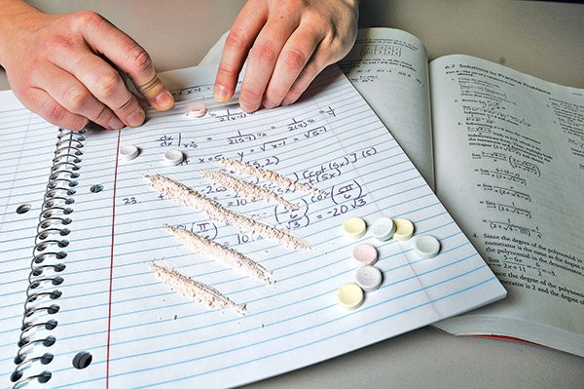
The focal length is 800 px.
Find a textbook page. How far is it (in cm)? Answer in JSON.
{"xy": [395, 89], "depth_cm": 47.8}
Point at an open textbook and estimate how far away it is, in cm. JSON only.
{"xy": [492, 175], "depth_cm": 43.1}
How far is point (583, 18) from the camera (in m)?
0.581
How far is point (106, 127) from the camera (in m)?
0.459
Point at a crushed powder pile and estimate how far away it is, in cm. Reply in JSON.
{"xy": [222, 211], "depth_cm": 40.8}
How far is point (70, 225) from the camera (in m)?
0.405
